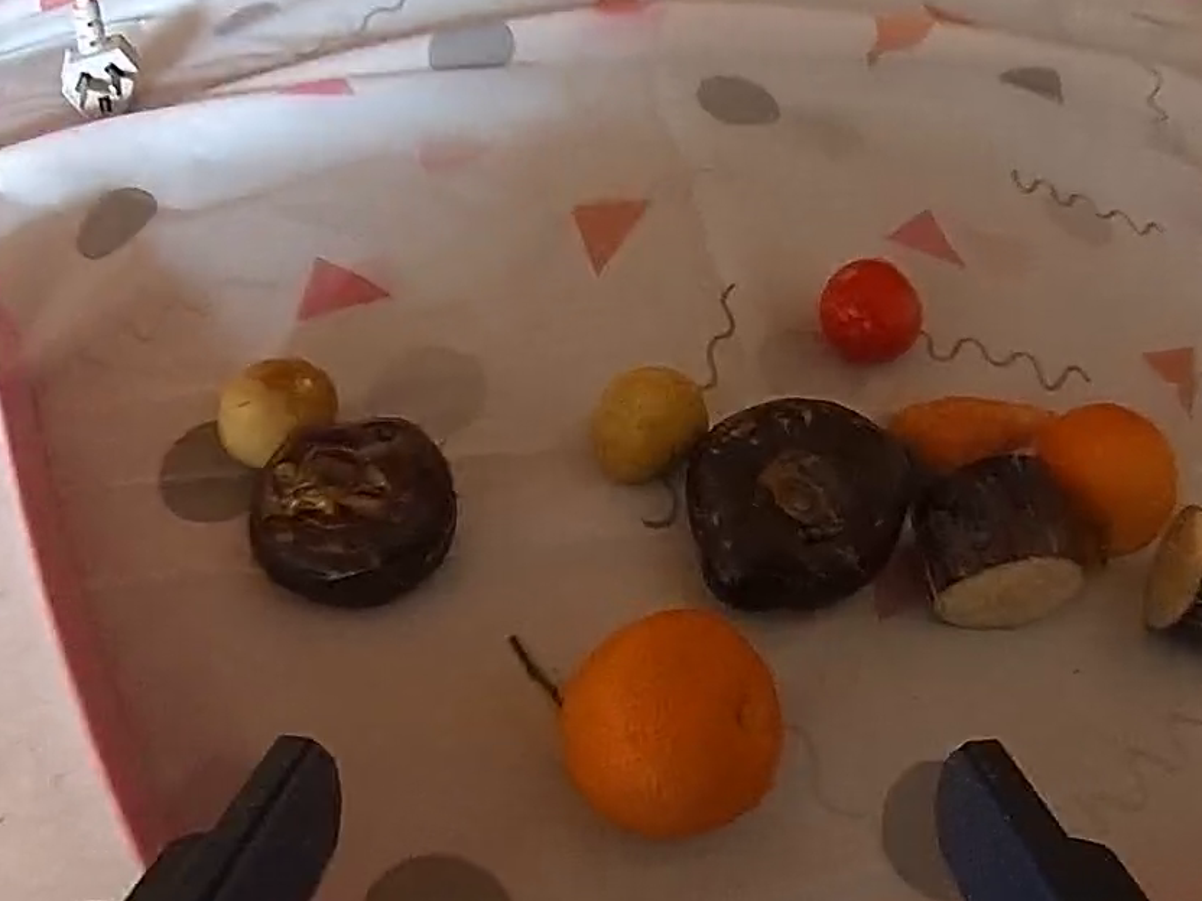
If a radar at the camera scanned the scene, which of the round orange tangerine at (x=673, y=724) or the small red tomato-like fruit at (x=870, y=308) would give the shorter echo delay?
the round orange tangerine

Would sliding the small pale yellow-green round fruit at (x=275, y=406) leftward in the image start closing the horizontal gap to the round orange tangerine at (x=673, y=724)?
no

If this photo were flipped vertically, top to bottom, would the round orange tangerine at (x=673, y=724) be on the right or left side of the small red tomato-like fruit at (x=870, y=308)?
left

